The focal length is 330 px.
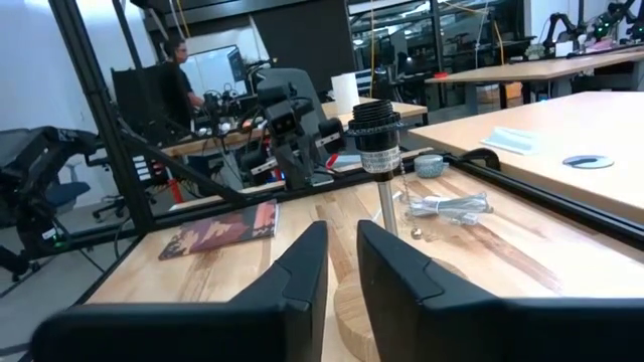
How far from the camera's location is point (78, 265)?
694mm

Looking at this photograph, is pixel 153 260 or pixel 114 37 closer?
pixel 153 260

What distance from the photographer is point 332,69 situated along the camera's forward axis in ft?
12.850

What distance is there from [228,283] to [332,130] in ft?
0.991

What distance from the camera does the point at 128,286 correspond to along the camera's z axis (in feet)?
1.652

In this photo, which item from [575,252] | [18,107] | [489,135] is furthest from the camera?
[18,107]

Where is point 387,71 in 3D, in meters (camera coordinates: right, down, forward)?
(0.747, -1.190, 3.644)

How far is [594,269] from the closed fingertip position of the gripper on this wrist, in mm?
370

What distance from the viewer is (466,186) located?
2.017 feet

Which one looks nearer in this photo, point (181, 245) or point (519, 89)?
point (181, 245)

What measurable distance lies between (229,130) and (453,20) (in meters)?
3.681

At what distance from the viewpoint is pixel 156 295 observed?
0.463 m

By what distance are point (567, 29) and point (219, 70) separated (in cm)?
316.7

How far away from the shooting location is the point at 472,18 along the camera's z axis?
4.236m

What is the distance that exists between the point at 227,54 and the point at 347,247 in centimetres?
274.4

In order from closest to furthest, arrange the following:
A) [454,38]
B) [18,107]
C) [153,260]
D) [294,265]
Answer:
[294,265] → [153,260] → [18,107] → [454,38]

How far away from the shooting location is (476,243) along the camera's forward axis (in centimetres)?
43.1

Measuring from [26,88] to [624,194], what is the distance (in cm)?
446.1

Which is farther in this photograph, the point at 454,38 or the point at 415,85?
the point at 454,38

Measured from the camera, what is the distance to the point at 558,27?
11.472ft

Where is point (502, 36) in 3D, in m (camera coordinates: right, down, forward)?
(2.118, -1.658, 3.799)

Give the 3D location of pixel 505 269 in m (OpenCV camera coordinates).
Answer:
(0.210, 0.103, 0.371)

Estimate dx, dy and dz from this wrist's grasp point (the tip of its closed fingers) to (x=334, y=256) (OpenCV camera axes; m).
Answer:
(0.010, 0.092, 0.362)

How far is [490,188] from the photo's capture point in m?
0.589

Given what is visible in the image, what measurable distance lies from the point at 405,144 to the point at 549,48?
9.199 ft

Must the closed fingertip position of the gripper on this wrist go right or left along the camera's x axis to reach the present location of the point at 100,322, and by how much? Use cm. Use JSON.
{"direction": "left", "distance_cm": 3.4}

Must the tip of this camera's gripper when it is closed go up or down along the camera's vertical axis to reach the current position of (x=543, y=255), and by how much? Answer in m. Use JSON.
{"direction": "down", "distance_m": 0.071}
